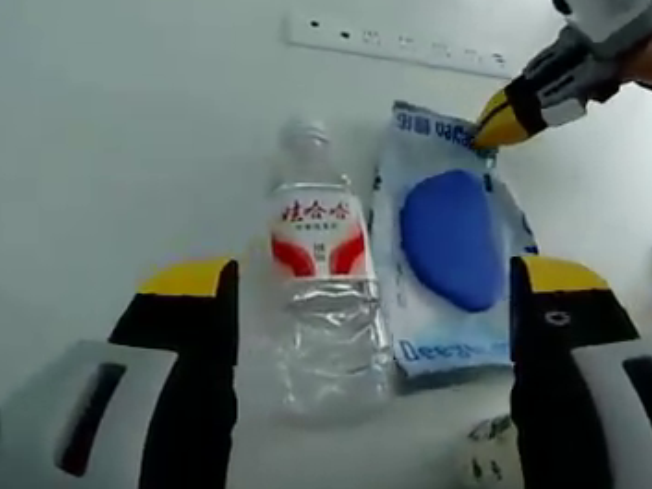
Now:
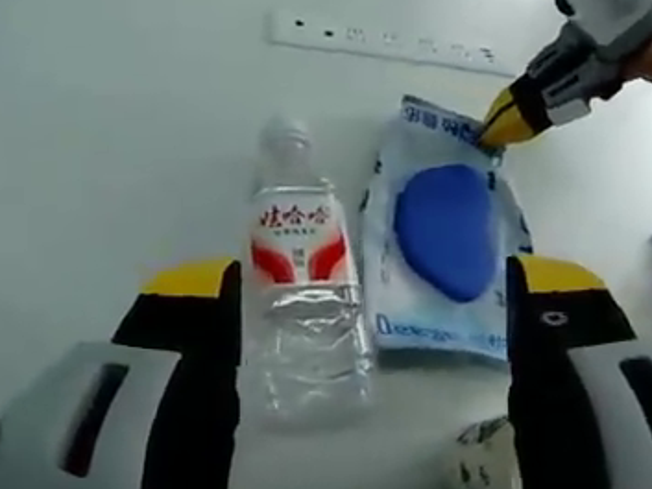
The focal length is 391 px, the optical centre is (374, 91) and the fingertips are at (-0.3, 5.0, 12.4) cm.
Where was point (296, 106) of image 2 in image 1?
[312, 106]
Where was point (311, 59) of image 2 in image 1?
[326, 61]
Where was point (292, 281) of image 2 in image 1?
[313, 275]
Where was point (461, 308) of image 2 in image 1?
[472, 318]
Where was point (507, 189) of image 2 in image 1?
[505, 191]
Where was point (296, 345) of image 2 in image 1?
[316, 339]
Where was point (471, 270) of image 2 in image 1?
[475, 274]
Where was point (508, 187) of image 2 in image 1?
[507, 189]
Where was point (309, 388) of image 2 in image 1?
[326, 382]
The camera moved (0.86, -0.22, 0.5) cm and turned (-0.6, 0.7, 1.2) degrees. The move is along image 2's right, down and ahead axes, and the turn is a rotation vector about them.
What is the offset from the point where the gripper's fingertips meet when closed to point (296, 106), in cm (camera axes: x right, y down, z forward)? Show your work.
Same point in image 1: (312, 106)
Lens distortion: too large to triangulate
Estimated depth ≈ 30.7 cm
Right of the camera = (x - centre x) * depth / focal length = (296 - 374) * 30.7 / 391 = -6.1 cm
Down from the camera = (y - centre y) * depth / focal length = (106 - 91) * 30.7 / 391 = 1.2 cm
From the fingertips = (right, down, depth) - fingertips = (-6.1, 1.2, 30.7) - (-0.3, 5.0, 12.4) = (-5.8, -3.8, 18.3) cm
Between the fingers? no
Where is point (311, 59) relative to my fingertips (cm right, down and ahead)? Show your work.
Same point in image 1: (326, 61)
Lens distortion: small
With the camera's turn undone = (326, 61) rotated by (0.6, -0.7, -1.2) degrees = (320, 58)
Parallax in x = 320 - 311 = 9 px, too small to triangulate
Estimated depth ≈ 35.5 cm
Right of the camera = (x - centre x) * depth / focal length = (311 - 374) * 35.5 / 391 = -5.7 cm
Down from the camera = (y - centre y) * depth / focal length = (59 - 91) * 35.5 / 391 = -2.9 cm
From the fingertips = (right, down, depth) - fingertips = (-5.7, -2.9, 35.5) - (-0.3, 5.0, 12.4) = (-5.4, -7.9, 23.1) cm
Between the fingers? no
